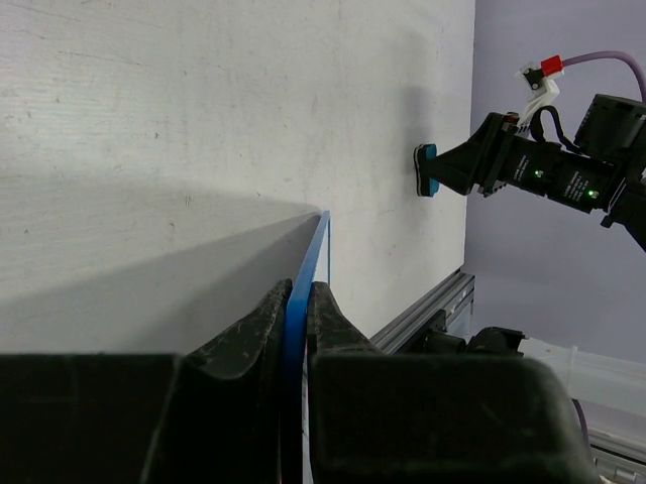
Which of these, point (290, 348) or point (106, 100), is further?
point (106, 100)

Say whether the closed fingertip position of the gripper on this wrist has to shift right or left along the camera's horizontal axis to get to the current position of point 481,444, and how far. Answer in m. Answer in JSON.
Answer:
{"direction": "right", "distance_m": 0.018}

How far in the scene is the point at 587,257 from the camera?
0.737 meters

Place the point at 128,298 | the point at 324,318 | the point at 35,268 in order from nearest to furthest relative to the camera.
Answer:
the point at 324,318 → the point at 35,268 → the point at 128,298

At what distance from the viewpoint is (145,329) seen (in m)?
0.247

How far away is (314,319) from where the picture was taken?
0.103m

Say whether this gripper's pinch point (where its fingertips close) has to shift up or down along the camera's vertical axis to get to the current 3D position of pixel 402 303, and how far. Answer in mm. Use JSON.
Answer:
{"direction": "down", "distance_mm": 66}

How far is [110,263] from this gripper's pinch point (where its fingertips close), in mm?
135

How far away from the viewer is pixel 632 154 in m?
0.397

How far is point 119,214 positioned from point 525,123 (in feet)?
1.456

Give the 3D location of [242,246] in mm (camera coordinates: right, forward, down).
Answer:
(-56, 307, 1)

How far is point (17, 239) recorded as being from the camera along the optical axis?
187 millimetres

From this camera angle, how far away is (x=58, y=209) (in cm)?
20.0

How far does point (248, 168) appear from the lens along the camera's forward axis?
303 millimetres

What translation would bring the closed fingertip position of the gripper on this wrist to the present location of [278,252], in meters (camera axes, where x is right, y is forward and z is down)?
(-0.027, 0.192, -0.011)

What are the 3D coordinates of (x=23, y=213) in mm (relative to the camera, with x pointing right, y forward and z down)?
(-140, 188, -16)

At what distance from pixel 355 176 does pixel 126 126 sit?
0.257 metres

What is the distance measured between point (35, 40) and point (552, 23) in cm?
79.4

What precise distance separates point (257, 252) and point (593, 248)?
2.277 ft

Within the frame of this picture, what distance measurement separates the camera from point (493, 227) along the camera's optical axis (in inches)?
32.21

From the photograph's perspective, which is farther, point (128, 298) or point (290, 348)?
point (128, 298)

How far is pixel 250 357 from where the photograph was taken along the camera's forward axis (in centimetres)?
7.9

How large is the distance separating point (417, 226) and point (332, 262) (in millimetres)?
227

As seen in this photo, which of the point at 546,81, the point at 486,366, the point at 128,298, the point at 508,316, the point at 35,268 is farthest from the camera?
the point at 508,316

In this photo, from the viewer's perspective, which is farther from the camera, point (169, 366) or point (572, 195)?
point (572, 195)

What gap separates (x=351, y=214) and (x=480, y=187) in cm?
17.9

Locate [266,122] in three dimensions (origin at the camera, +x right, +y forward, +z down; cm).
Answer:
(-3.8, 31.3, -9.8)
